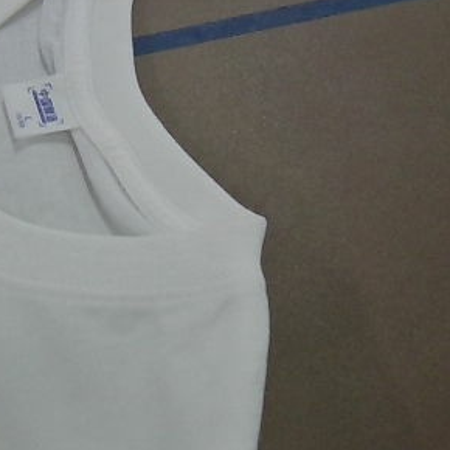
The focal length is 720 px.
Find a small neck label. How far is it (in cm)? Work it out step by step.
Location: (38, 106)
Opposite edges: (7, 113), (66, 101)
Size in the image = √((66 − 7)² + (113 − 101)²) = 60 px
True size ≈ 2.4 cm
Depth = focal length × true size / size in the image = 720 × 2.4 / 60 = 28.8 cm
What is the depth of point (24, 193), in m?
0.265
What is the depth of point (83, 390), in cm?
22.9
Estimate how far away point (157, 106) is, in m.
0.283
